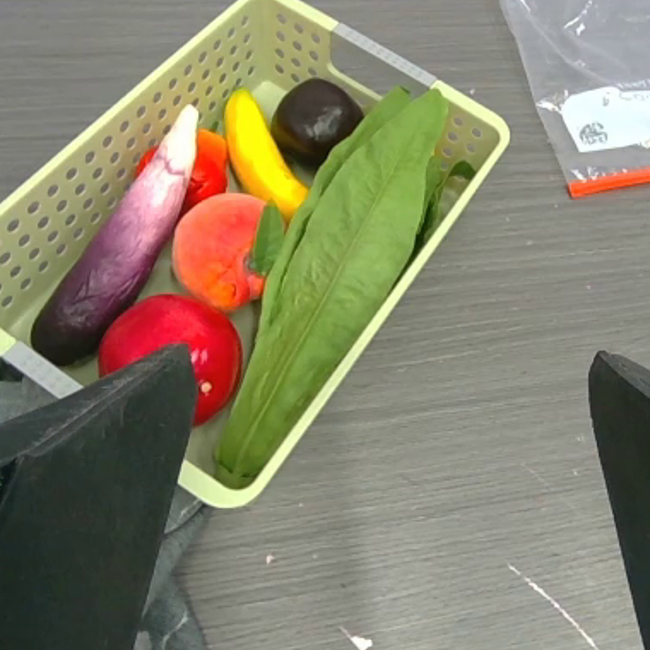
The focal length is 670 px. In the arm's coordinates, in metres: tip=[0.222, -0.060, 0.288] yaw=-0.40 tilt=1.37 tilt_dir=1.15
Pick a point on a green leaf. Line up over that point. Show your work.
Green leaf: pixel (269, 231)
Going straight down, the gripper lands at: (327, 532)
Gap right in the image ≈ -0.047 m
Gap up in the image ≈ 0.155 m
Image right, in the arm's axes = (cos(yaw), sin(yaw)) = (cos(-0.40), sin(-0.40)) = (0.921, -0.389)
Image up, in the arm's axes = (-sin(yaw), cos(yaw)) = (0.389, 0.921)
Move = gap right × image right + gap up × image up = -0.047 × (0.921, -0.389) + 0.155 × (0.389, 0.921) = (0.017, 0.161) m
Goal = tip + move = (0.222, -0.060) + (0.017, 0.161) = (0.239, 0.101) m
Distance to move = √(0.017² + 0.161²) = 0.162 m
Already lined up (within 0.02 m)? 0.162 ≥ 0.02, so no
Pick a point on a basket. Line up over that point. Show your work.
Basket: pixel (269, 41)
Going straight down, the gripper lands at: (327, 532)
Gap right in the image ≈ -0.065 m
Gap up in the image ≈ 0.330 m
Image right, in the arm's axes = (cos(yaw), sin(yaw)) = (cos(-0.40), sin(-0.40)) = (0.921, -0.389)
Image up, in the arm's axes = (-sin(yaw), cos(yaw)) = (0.389, 0.921)
Move = gap right × image right + gap up × image up = -0.065 × (0.921, -0.389) + 0.330 × (0.389, 0.921) = (0.069, 0.329) m
Goal = tip + move = (0.222, -0.060) + (0.069, 0.329) = (0.291, 0.269) m
Distance to move = √(0.069² + 0.329²) = 0.336 m
Already lined up (within 0.02 m)? 0.336 ≥ 0.02, so no
